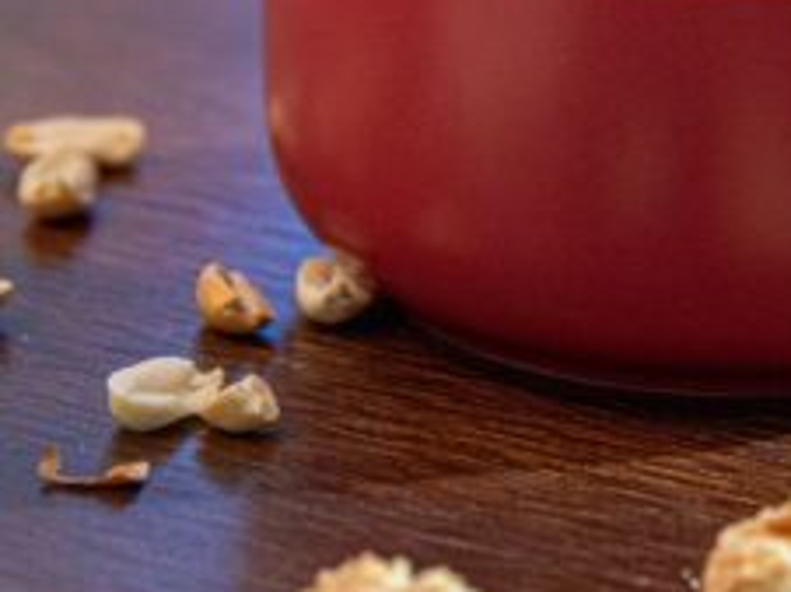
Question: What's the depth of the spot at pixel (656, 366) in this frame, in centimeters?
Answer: 58.4 cm

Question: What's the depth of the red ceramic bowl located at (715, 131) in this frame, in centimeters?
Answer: 57.0 cm

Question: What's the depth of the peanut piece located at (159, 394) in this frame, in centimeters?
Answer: 57.9 cm

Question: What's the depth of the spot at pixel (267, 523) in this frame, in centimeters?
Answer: 55.5 cm

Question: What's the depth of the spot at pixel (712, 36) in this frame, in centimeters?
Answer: 56.6 cm

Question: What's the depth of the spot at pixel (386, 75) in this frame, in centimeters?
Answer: 58.8 cm

